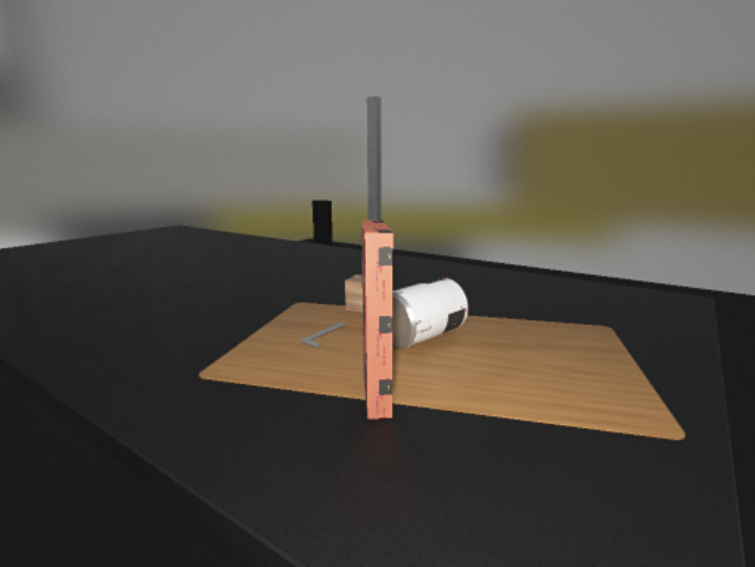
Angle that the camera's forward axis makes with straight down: 74°
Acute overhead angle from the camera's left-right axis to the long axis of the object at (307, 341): 53°
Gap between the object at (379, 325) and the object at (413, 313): 6.5 cm
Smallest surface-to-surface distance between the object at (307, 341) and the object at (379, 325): 10.3 cm
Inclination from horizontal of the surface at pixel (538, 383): 0°
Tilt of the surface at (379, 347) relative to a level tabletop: 90°
